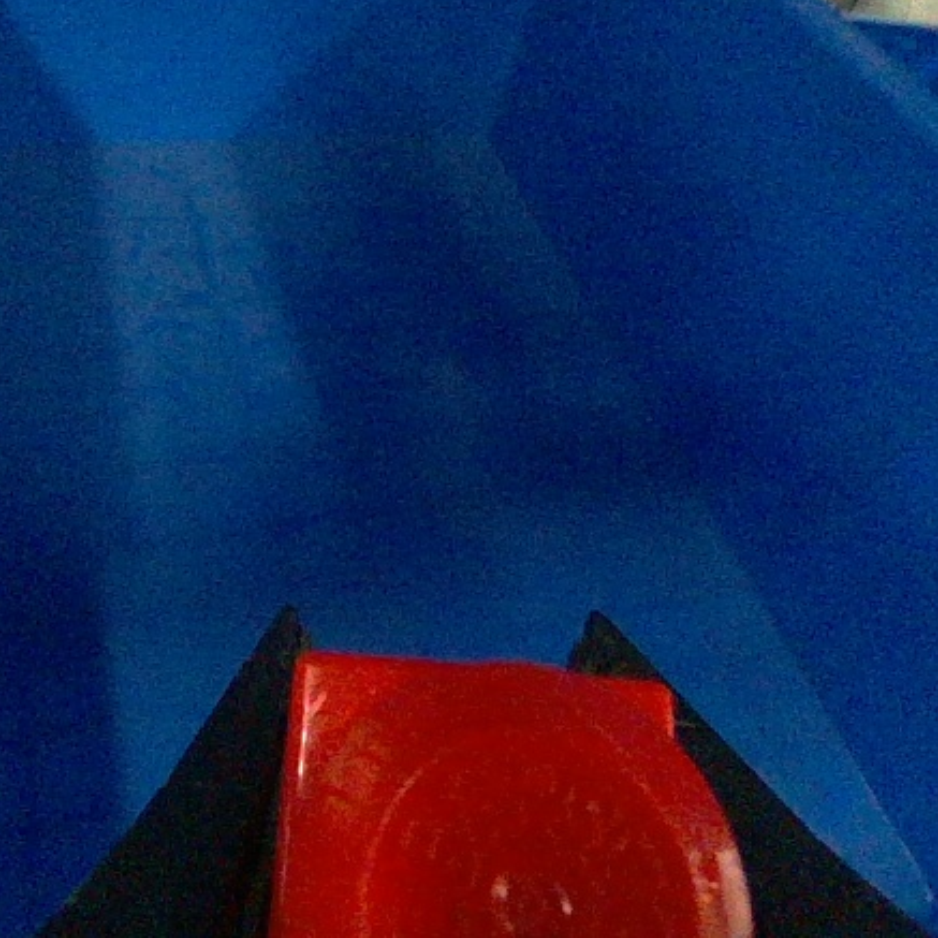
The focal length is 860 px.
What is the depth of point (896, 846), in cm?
30.0
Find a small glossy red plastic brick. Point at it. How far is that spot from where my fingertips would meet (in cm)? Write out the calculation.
Where the fingertips would meet: pixel (435, 633), depth ≈ 10.1 cm
Small glossy red plastic brick: pixel (466, 799), depth ≈ 6.3 cm
Forward = object depth − fingertip depth = 6.3 − 10.1 = -3.8 cm
Right of the fingertips ≈ -0.1 cm
Down from the fingertips ≈ 0.4 cm
Distance = √(forward² + right² + down²) = √((-3.8)² + (-0.1)² + 0.4²) = 3.8 cm
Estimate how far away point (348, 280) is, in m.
0.441
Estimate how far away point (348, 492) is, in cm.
35.8
